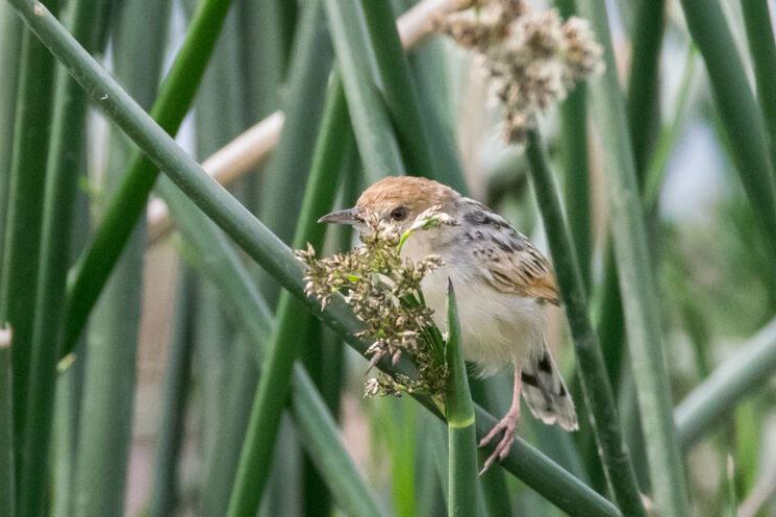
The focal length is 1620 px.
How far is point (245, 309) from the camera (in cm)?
83.1
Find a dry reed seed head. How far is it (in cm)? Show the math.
Position in the image: (386, 303)
Endpoints: (361, 235), (425, 393)
Apparent size = sqrt((425 - 361)^2 + (393 - 235)^2) = 170 px
Physical size: about 6.0 cm
Distance from the camera = focal length * physical size / apparent size = 1620 * 6.0 / 170 = 57.2 cm
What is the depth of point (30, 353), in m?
0.771
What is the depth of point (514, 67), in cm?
50.7
